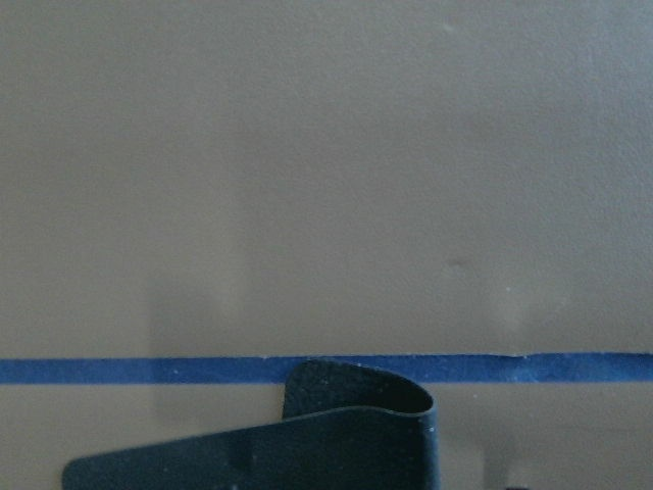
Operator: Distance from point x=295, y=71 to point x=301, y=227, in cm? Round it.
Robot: 5 centimeters.
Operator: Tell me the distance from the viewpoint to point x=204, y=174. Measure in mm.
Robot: 163 millimeters.
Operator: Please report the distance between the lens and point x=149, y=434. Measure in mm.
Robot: 179 millimeters.
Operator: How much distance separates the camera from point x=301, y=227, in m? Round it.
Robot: 0.16 meters.
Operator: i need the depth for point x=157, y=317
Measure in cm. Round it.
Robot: 17 centimeters.
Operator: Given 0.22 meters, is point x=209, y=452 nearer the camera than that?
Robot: Yes.
